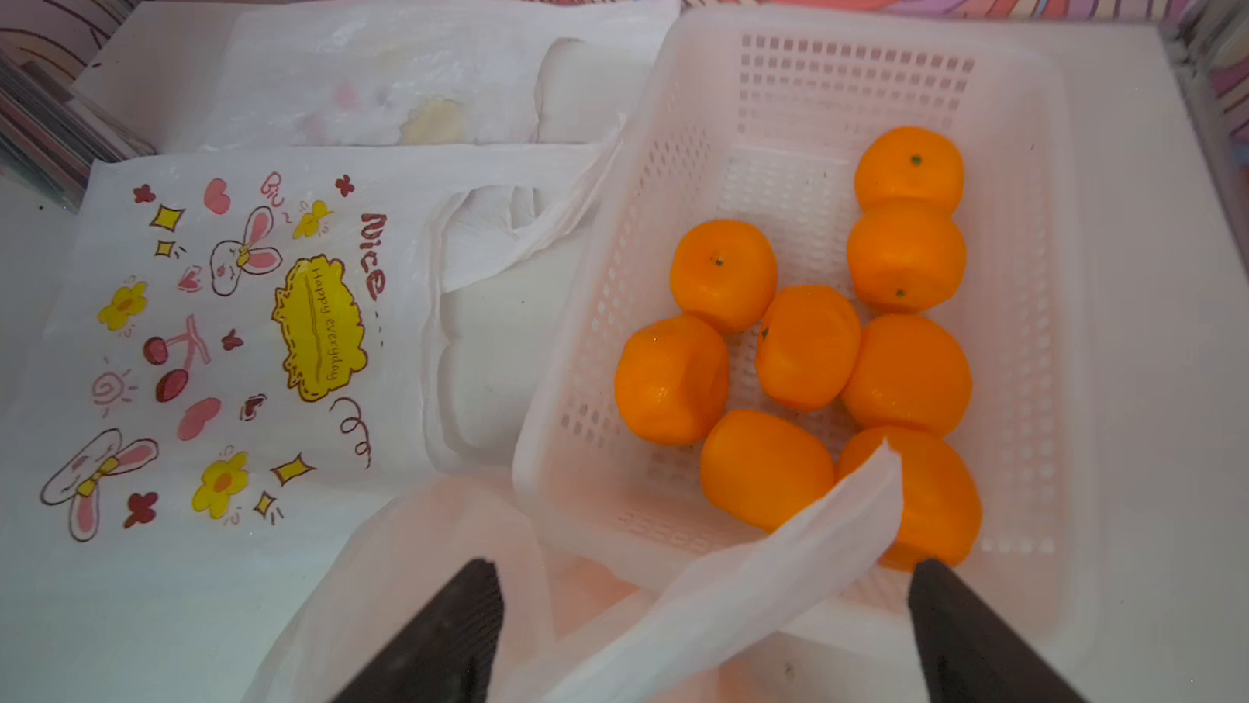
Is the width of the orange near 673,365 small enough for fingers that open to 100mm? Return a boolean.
true

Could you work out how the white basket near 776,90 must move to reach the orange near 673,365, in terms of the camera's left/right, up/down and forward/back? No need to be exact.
left by 76mm, then down by 190mm, then back by 113mm

